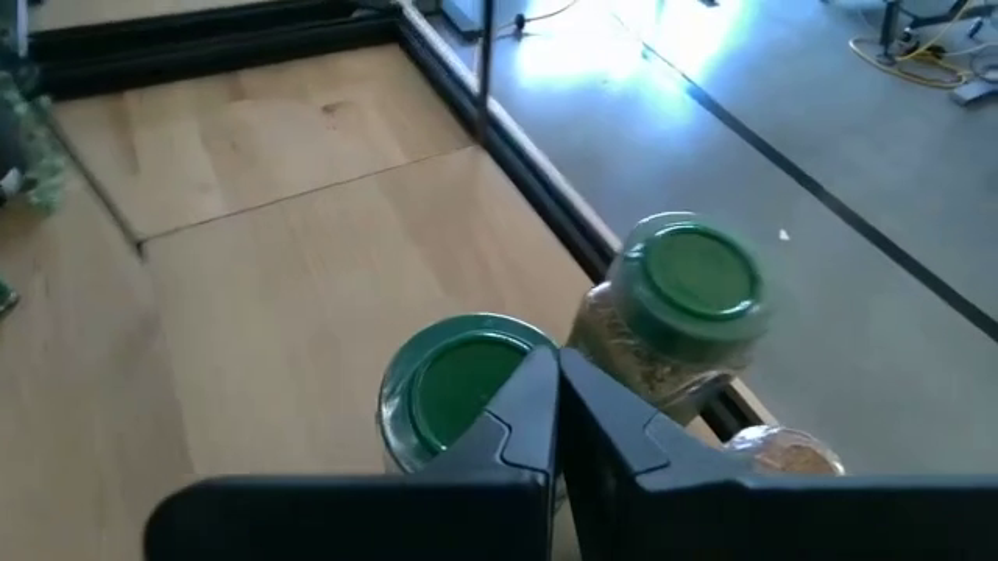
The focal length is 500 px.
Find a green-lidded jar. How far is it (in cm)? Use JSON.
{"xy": [456, 363], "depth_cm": 11.7}
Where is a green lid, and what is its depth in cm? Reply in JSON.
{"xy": [688, 285], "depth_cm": 13.1}
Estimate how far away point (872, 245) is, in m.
1.575
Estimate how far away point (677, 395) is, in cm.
14.2
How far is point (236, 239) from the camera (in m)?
0.261
